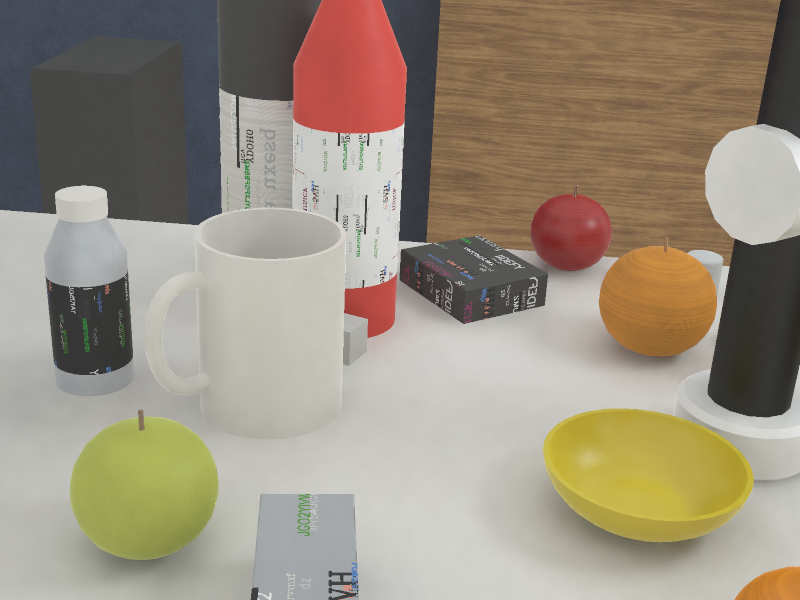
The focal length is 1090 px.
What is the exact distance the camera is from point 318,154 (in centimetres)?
72.0

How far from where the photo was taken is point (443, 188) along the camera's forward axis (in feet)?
8.745

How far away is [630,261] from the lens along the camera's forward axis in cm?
74.8

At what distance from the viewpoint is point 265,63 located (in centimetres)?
75.0

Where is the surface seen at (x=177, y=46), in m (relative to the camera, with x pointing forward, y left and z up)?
(2.403, 0.491, 0.559)

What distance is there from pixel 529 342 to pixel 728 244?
2.007 meters

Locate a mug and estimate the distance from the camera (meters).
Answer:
(262, 322), 0.614 meters

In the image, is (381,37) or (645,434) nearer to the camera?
(645,434)

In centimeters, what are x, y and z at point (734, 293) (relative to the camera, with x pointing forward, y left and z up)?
(61.1, -18.8, 0.4)

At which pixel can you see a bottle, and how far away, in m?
[88, 296], 0.655 m

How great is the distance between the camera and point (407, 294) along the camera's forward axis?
0.849 m

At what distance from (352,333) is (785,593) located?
1.165 feet

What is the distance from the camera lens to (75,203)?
640mm

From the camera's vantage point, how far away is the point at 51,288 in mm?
659

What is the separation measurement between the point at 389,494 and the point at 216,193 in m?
2.364

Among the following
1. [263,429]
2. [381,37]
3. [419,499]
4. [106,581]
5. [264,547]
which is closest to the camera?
[264,547]

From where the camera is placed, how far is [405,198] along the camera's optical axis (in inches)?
117.21

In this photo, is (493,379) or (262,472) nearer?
(262,472)

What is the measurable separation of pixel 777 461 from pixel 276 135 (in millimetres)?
397
